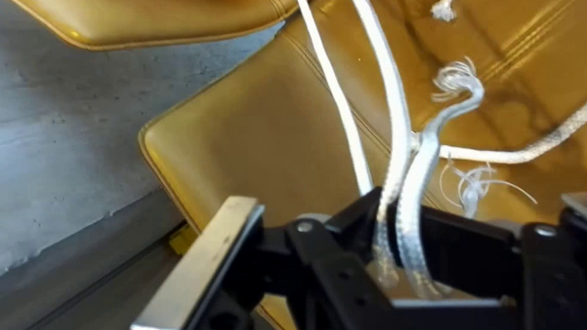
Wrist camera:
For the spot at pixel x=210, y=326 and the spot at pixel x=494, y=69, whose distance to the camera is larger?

the spot at pixel x=494, y=69

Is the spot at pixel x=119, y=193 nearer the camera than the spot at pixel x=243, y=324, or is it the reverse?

the spot at pixel x=243, y=324

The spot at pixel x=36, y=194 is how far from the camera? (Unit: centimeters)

55.5 cm

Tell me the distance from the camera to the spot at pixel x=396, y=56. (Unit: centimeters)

52.7 cm

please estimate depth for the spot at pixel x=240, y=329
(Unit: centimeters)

9.1 cm

